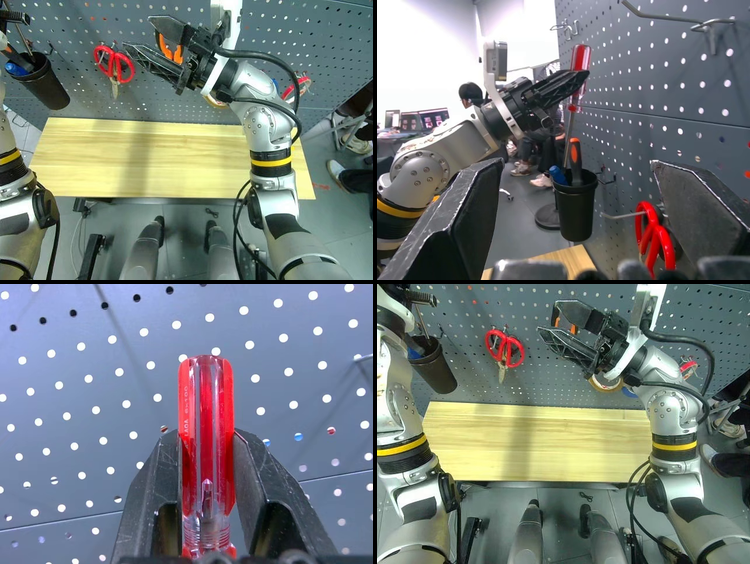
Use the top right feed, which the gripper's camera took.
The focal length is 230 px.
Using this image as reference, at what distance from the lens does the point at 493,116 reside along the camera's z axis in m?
0.270

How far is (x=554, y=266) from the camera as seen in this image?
0.050 m

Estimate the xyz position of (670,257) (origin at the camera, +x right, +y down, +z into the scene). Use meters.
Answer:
(0.106, 0.114, 0.221)

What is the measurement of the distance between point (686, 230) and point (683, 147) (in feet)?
0.641

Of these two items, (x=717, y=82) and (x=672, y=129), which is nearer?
(x=717, y=82)

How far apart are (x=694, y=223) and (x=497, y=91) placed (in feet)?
0.802

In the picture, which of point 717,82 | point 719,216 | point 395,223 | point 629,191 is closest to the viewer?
point 719,216

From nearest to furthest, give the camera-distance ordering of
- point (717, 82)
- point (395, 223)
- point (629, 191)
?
1. point (717, 82)
2. point (395, 223)
3. point (629, 191)

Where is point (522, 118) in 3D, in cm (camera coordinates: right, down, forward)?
(-4.5, -2.5, 27.4)

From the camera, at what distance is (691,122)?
0.237 meters

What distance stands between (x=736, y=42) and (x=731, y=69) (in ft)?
0.067

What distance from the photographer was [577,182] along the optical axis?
41.3cm

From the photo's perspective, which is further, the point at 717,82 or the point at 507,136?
the point at 507,136

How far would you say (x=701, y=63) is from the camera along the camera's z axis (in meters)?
0.217

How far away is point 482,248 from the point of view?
7.2 cm

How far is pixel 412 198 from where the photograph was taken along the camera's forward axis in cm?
24.3

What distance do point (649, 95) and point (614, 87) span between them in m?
0.092

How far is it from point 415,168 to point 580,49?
0.233 m

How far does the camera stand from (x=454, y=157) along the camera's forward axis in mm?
254

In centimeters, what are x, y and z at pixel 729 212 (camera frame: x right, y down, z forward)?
(4.6, 2.0, 6.2)

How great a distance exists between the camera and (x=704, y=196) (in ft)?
0.232

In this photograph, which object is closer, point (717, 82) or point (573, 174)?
point (717, 82)

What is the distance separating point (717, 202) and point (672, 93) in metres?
0.218
